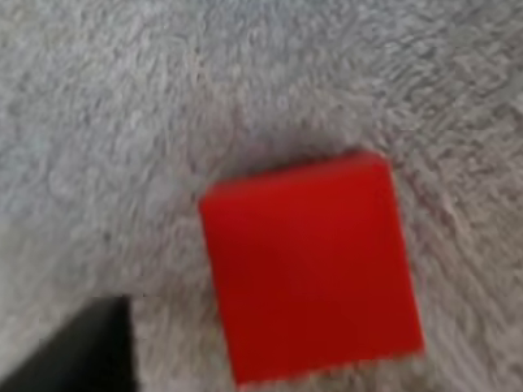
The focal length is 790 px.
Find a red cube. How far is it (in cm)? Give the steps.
Pixel: (308, 267)
Endpoints: (215, 288), (405, 249)
Size in the image = √((405 - 215)² + (288 - 249)²) = 194 px
Real size ≈ 3.9 cm
Depth = focal length · real size / size in the image = 790 · 3.9 / 194 = 15.9 cm
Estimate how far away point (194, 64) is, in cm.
19.8
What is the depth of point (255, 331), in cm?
16.0
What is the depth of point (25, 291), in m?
0.199
